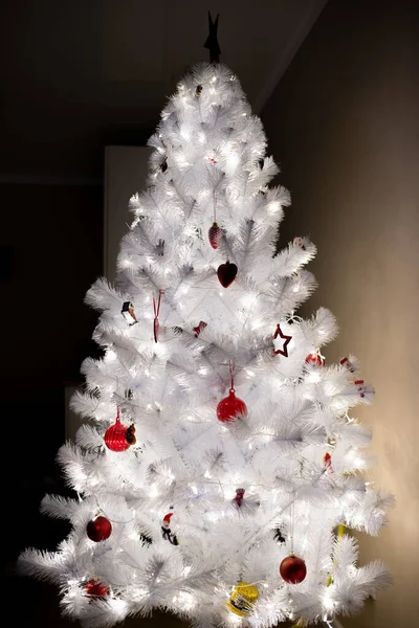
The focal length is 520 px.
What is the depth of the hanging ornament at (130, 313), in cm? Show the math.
Endpoints: (124, 301), (131, 326)
Actual span: about 7.3 cm
Span in pixels = sqrt((131 - 124)^2 + (326 - 301)^2) = 26 px
Depth = focal length * actual span / span in pixels = 520 * 7.3 / 26 = 146.0 cm
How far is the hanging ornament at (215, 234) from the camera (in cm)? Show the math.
Endpoints: (216, 222), (212, 248)
Actual span: about 7.3 cm
Span in pixels = sqrt((216 - 212)^2 + (248 - 222)^2) = 26 px
Depth = focal length * actual span / span in pixels = 520 * 7.3 / 26 = 146.0 cm
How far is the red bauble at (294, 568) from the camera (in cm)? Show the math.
Endpoints: (293, 554), (293, 584)
Actual span: about 7.4 cm
Span in pixels = 584 - 554 = 30 px
Depth = focal length * actual span / span in pixels = 520 * 7.4 / 30 = 128.3 cm
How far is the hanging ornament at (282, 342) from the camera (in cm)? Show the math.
Endpoints: (277, 324), (287, 357)
Actual span: about 9.3 cm
Span in pixels = sqrt((287 - 277)^2 + (357 - 324)^2) = 34 px
Depth = focal length * actual span / span in pixels = 520 * 9.3 / 34 = 142.2 cm
